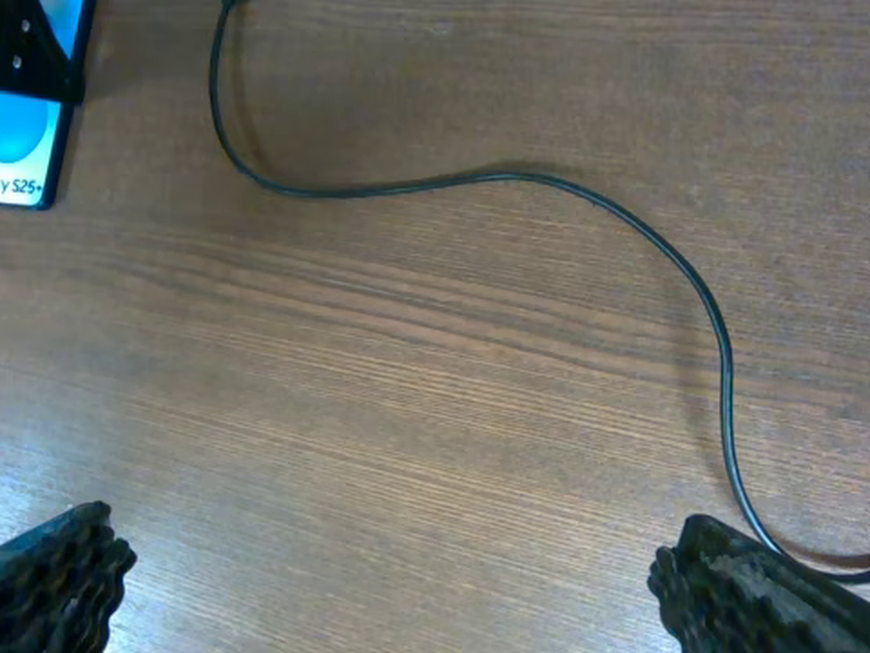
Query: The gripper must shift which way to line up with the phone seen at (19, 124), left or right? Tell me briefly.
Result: left
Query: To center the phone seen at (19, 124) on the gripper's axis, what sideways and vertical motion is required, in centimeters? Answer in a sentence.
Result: Move the gripper 25.0 cm to the left and 3.2 cm up.
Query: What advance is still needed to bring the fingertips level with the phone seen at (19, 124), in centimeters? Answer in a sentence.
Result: The phone seen at (19, 124) is 32.6 cm ahead.
